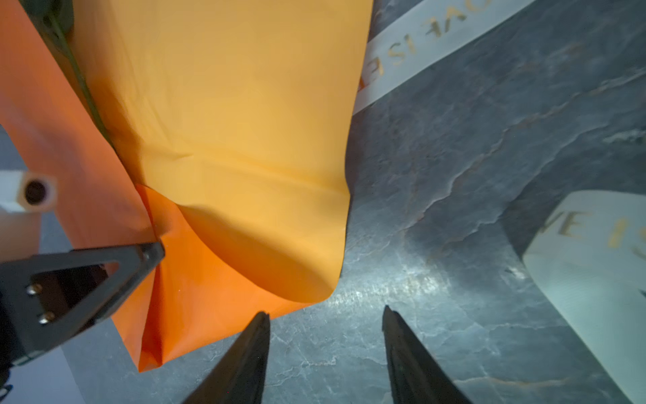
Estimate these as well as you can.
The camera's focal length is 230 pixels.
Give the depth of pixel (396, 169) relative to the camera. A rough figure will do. 12 centimetres.
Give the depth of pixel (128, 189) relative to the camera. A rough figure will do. 21 centimetres.
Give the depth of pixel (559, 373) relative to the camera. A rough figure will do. 10 centimetres.
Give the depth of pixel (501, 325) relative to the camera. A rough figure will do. 11 centimetres.
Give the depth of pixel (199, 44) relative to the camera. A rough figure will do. 15 centimetres.
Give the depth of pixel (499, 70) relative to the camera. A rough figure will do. 9 centimetres.
